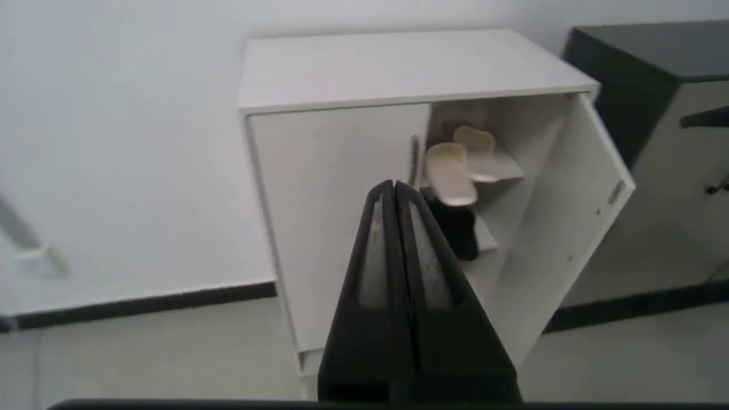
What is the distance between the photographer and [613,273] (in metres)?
0.929

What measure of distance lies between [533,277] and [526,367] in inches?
16.06

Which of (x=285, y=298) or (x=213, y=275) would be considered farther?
(x=213, y=275)

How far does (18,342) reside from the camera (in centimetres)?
102.6

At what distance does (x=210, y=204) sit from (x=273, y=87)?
1.602ft

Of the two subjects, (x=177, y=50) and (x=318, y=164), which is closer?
(x=318, y=164)

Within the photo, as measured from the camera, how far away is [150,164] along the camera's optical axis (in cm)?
78.9

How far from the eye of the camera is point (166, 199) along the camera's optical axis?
2.802ft

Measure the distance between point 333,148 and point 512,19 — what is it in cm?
49.1

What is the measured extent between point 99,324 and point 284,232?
83.9 cm

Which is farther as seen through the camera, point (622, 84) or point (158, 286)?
point (158, 286)

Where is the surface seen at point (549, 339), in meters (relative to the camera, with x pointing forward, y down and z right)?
(1.100, 0.384, 0.548)

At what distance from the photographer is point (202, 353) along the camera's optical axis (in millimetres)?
1021

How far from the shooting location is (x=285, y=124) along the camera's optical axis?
477mm

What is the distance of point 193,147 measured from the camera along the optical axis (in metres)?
0.781

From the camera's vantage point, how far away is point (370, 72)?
0.542 m

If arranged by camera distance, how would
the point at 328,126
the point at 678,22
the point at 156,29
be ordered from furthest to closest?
the point at 678,22 → the point at 156,29 → the point at 328,126

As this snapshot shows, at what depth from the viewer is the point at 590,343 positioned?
111.1 cm

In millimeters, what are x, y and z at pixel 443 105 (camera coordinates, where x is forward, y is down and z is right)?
(827, -231, 176)

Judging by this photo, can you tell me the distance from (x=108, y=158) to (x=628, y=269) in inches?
48.54

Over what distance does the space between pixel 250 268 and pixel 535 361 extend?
84.8 cm

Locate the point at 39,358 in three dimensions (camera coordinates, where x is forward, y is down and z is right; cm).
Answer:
(100.0, 39.9, -87.1)

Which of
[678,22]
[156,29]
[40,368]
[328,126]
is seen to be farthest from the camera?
[40,368]
